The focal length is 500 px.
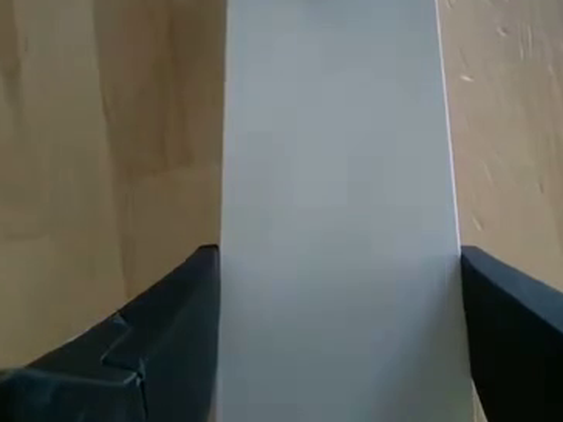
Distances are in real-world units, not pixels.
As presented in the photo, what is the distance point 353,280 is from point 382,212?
0.015 m

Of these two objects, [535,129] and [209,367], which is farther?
[535,129]

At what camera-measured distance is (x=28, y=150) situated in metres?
0.164

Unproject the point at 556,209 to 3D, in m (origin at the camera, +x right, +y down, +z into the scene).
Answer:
(0.083, 0.000, 0.148)

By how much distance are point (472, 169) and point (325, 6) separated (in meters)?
0.071

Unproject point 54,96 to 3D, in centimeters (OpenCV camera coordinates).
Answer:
(-7.5, -3.8, 16.6)

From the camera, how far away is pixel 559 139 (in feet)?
0.496

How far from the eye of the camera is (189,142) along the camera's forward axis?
16.0 centimetres

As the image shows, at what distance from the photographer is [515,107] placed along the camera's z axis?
0.154m

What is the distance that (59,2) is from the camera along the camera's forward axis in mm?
172

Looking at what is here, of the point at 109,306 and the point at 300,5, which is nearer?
the point at 300,5

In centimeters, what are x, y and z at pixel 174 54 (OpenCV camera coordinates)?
(-3.6, -5.2, 16.5)

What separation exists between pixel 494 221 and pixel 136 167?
4.38 inches

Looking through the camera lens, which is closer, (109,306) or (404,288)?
(404,288)

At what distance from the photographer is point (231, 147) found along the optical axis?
10.5 cm

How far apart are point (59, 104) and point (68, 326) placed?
0.071 metres

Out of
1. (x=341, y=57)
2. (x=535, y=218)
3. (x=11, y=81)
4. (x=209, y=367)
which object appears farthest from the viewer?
(x=11, y=81)

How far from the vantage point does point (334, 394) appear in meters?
0.094

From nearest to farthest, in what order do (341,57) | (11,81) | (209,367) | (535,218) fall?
(209,367) < (341,57) < (535,218) < (11,81)

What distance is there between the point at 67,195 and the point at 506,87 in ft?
0.469

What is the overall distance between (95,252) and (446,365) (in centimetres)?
10.9

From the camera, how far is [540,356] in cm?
7.2

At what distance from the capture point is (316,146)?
10.5 centimetres
